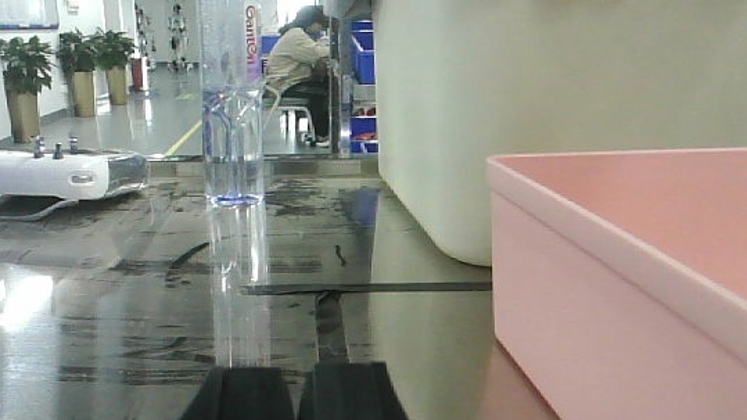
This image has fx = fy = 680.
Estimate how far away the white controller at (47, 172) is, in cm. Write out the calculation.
Actual size ≈ 4.1 cm
Endpoints: (46, 196), (49, 152)
Size in pixels = √((49 - 46)² + (196 - 152)²) = 44 px
Distance from the camera = focal length · actual size / size in pixels = 680 · 4.1 / 44 = 63.4 cm
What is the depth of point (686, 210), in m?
0.378
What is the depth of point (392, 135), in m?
0.641
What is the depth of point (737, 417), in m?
0.184
